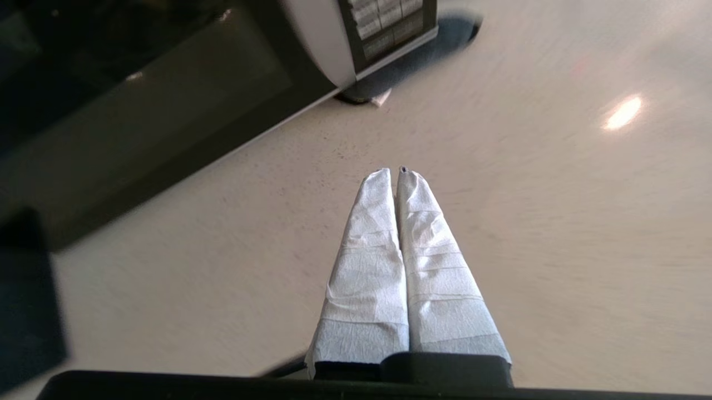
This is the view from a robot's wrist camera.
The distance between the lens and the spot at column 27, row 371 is 409 mm.
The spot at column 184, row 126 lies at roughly 314 mm from the camera.
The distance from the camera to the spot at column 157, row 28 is 232 mm.
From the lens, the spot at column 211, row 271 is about 390 mm away.
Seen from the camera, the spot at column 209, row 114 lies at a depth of 315 mm.
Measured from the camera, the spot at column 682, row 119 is 333 mm away.
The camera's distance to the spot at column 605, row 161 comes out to 339 mm.
